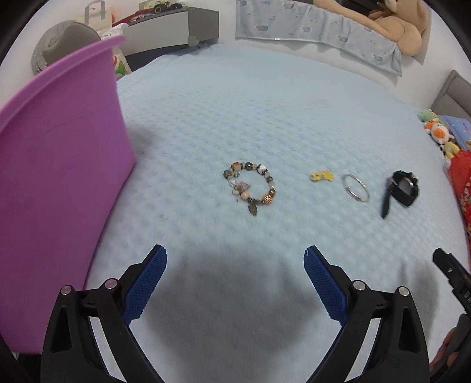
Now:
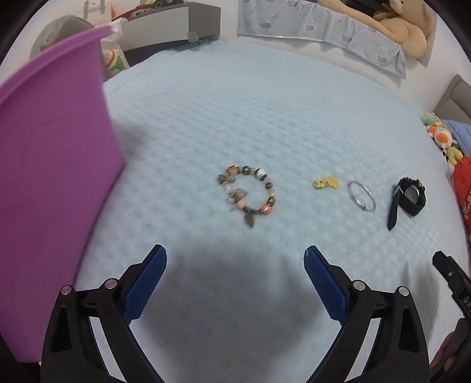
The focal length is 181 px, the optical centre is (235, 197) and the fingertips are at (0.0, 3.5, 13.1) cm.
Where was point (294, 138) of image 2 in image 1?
[291, 137]
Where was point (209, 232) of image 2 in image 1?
[216, 220]
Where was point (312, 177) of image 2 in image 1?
[308, 171]
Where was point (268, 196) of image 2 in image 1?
[269, 189]
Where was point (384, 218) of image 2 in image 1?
[378, 208]
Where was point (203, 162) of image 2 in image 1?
[209, 159]
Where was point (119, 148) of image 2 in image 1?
[131, 147]
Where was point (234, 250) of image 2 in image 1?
[239, 235]
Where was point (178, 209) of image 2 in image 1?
[188, 201]
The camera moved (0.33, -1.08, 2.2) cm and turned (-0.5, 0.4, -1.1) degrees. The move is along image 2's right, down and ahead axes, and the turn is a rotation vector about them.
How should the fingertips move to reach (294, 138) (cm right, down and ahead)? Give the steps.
Same point in image 1: (291, 137)
Lens distortion: small
Without the rotation = (291, 137) rotated by (0.5, -0.4, 1.1) degrees = (291, 136)
Shift in x = 291 − 294 = -3 px, too small to triangulate
Depth by eye ≈ 26.2 cm
Right of the camera ≈ 9.2 cm
Down from the camera ≈ -9.2 cm
From the fingertips = (right, down, depth) − fingertips = (9.2, -9.2, 26.2) − (0.0, 3.5, 13.1) = (9.2, -12.7, 13.1) cm
Between the fingers? no
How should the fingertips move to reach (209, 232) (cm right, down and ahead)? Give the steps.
Same point in image 1: (216, 220)
Lens distortion: too large to triangulate
Depth by eye ≈ 17.0 cm
Right of the camera = (x − centre x) × depth ÷ focal length = (209 − 235) × 17.0 ÷ 181 = -2.4 cm
Down from the camera = (y − centre y) × depth ÷ focal length = (232 − 197) × 17.0 ÷ 181 = 3.3 cm
From the fingertips = (right, down, depth) − fingertips = (-2.4, 3.3, 17.0) − (0.0, 3.5, 13.1) = (-2.4, -0.2, 3.9) cm
Between the fingers? no
